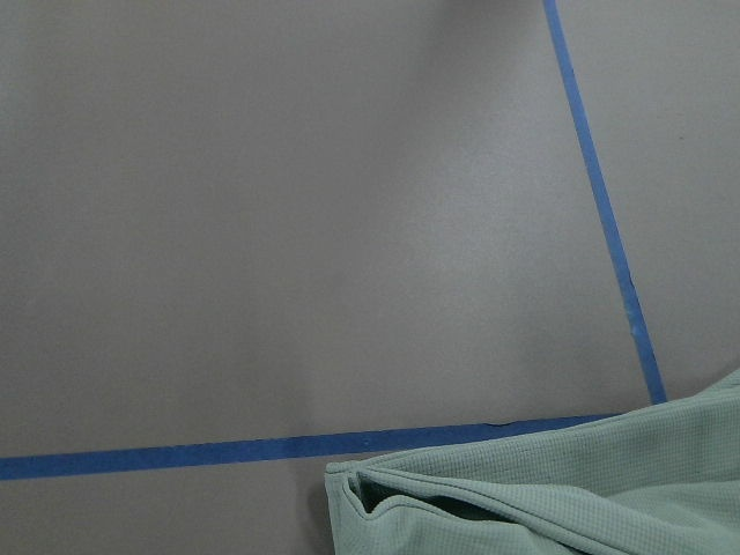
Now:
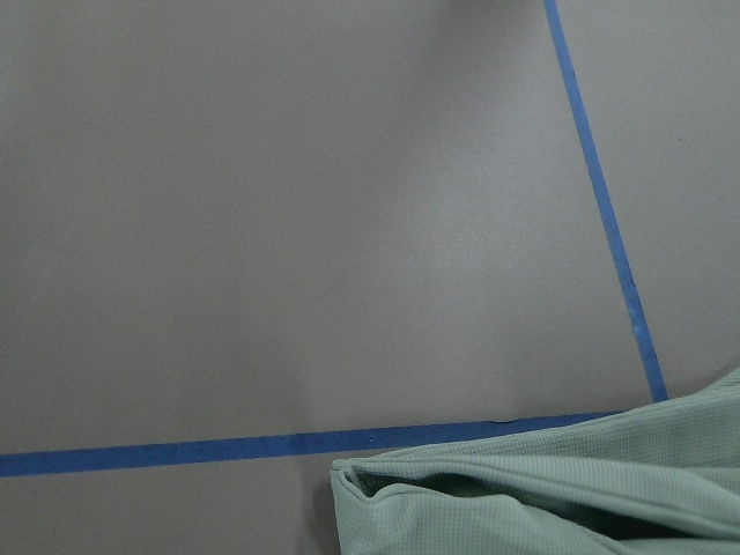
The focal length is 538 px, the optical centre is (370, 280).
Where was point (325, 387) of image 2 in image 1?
[321, 390]
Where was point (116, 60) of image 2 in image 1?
[113, 64]
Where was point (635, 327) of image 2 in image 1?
[633, 328]
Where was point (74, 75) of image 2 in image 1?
[71, 79]
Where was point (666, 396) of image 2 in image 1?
[665, 397]
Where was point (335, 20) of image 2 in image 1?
[332, 21]
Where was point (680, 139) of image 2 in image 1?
[680, 137]
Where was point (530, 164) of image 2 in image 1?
[528, 165]
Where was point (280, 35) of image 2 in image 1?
[277, 36]
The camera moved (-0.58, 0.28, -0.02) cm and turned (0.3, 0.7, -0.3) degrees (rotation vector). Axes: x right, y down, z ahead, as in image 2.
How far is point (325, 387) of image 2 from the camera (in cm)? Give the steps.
In image 1: (321, 390)
Lens distortion: small
Corrected for the turn = (321, 390) rotated by (-0.3, -0.7, 0.3) degrees = (314, 393)
Parallax in x = 314 − 325 = -11 px
Pixels from centre = 314 − 370 = -56 px
Depth = (focal length × move right − pixels from centre × move ahead) / parallax = (538 × (-0.58) − (-56) × (-0.02)) / (-11) = (-312.04 − 1.12) / (-11) = -313.16 / (-11) = 28.5 cm
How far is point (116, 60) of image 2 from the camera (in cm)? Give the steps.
In image 1: (113, 64)
Lens distortion: small
Corrected for the turn = (113, 64) rotated by (-0.3, -0.7, 0.3) degrees = (107, 65)
Parallax in x = 107 − 116 = -9 px, too small to triangulate
Depth ≈ 33.2 cm
